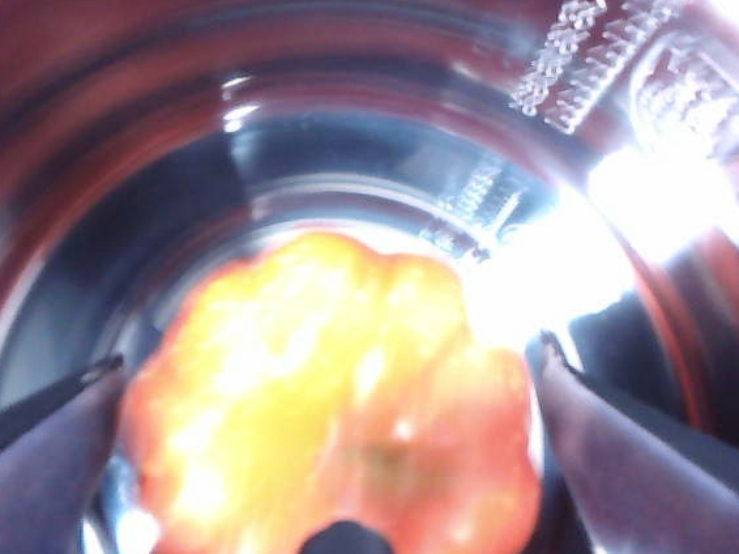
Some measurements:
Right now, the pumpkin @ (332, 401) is 0.028 m from the gripper tips.
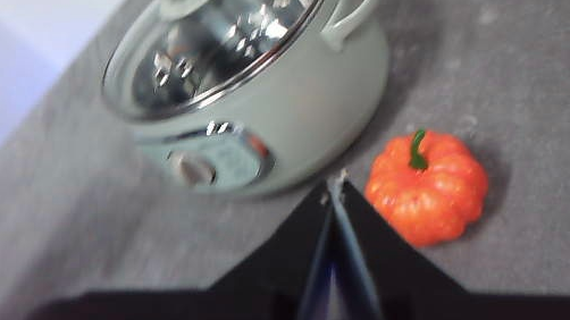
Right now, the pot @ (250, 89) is 0.245 m from the gripper tips.
